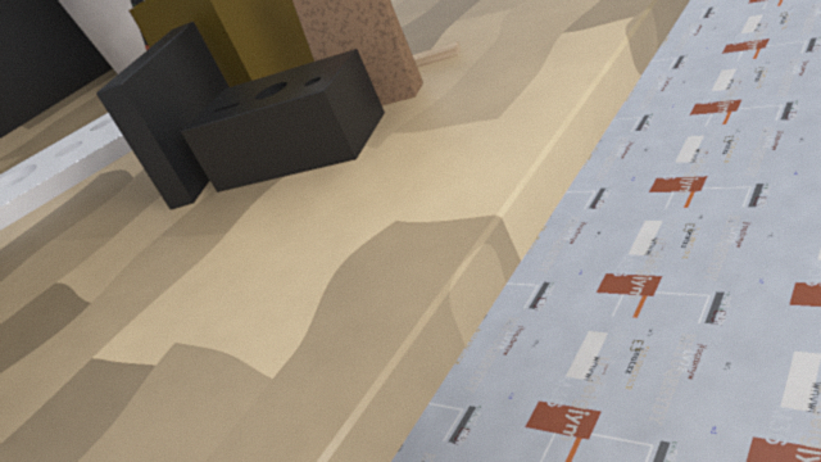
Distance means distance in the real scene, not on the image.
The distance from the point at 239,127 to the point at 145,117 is 0.06 meters.
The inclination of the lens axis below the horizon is 28°.
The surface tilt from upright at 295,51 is 0°.
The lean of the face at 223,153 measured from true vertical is 0°.
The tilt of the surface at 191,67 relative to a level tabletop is 90°.
